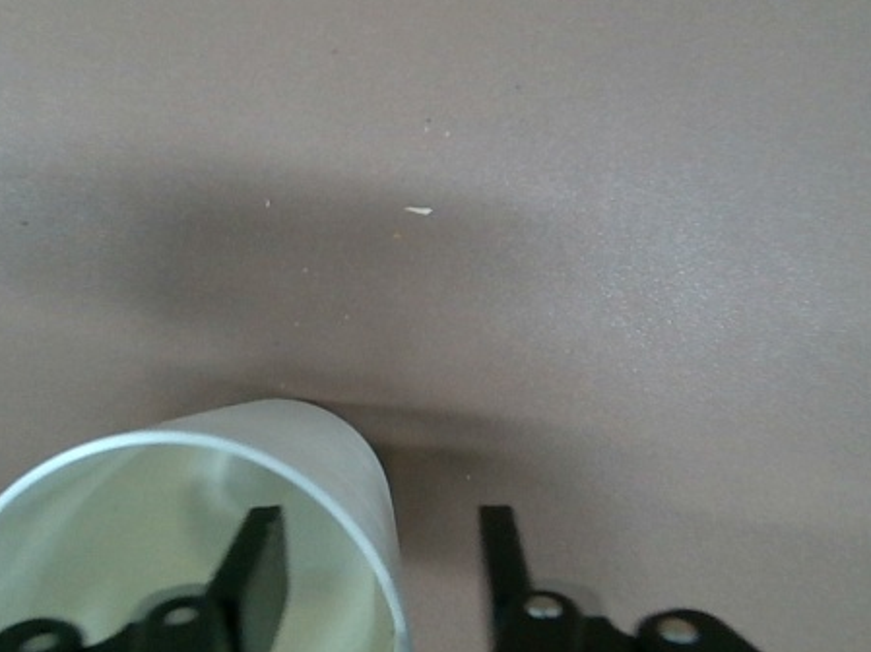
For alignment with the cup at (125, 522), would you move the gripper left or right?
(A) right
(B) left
B
